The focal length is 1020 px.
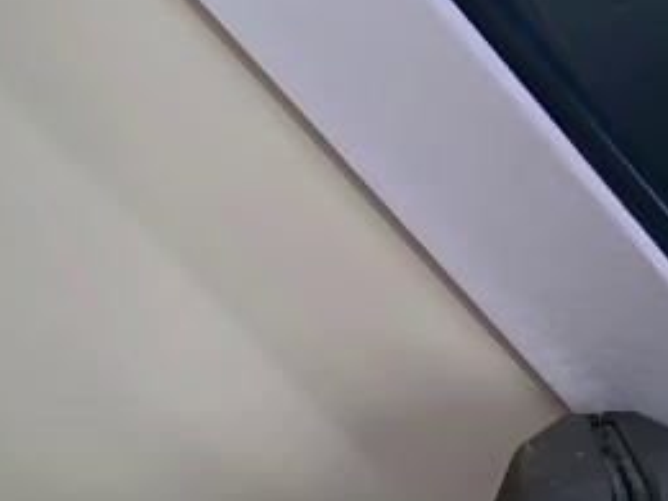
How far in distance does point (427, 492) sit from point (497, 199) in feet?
0.09

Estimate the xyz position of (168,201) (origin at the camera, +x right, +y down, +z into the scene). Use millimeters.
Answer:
(-14, -4, 93)

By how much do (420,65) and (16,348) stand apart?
4.0 centimetres

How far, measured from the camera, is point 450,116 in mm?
89

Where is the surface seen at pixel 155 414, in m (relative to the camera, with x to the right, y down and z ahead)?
(-0.014, 0.013, 0.083)

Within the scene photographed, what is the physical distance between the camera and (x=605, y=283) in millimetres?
87

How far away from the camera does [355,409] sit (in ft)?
0.30

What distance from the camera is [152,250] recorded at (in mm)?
90

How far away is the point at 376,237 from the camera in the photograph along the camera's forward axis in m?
0.10

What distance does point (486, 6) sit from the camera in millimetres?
90

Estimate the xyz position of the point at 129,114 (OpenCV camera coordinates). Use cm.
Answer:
(-1.8, -1.2, 9.5)

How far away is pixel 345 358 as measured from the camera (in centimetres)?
9.5

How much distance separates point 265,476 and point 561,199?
34mm

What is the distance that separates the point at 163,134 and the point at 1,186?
16mm

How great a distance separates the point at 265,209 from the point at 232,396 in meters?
0.02

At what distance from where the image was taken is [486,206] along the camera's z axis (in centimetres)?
9.0

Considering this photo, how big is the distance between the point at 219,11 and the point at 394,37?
19mm

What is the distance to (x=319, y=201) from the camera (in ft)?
0.33
